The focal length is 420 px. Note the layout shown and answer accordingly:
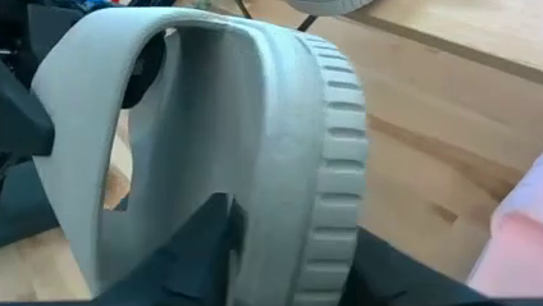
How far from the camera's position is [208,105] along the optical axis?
125 millimetres

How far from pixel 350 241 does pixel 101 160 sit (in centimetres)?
7.3

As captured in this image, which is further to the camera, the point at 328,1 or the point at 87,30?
the point at 328,1

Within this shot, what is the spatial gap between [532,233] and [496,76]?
0.168 metres

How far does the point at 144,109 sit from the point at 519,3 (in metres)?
0.222

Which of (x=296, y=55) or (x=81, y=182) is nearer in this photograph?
(x=296, y=55)

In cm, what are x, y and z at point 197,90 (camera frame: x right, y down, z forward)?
(-2.4, -2.0, 13.3)

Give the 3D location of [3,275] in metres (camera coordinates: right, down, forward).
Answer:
(-0.360, 0.165, 0.528)

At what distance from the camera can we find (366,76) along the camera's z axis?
1.474ft

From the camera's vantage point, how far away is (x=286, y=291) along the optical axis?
77mm

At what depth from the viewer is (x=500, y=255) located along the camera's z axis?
300 millimetres

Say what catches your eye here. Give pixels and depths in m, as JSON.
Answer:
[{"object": "strap", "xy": [89, 76], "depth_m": 0.121}]

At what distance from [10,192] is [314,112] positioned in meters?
0.569

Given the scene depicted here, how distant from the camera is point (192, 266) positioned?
67mm

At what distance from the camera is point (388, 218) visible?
1.218 ft

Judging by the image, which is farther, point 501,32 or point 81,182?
point 501,32

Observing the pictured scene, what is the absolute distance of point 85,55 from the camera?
12.5cm

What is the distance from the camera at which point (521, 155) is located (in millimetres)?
354
